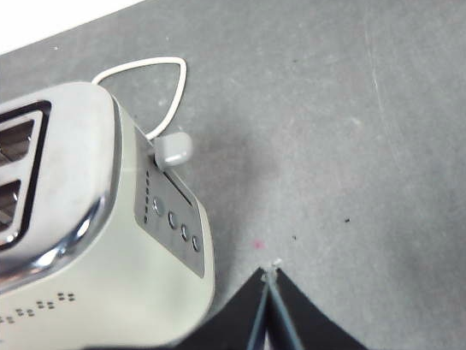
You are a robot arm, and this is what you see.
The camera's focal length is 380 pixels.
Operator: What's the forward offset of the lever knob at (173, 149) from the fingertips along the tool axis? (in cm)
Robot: Approx. 15.8 centimeters
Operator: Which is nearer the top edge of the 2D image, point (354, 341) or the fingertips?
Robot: The fingertips
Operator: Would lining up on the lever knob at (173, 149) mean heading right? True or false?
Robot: False
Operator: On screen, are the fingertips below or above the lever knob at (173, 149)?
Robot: Below
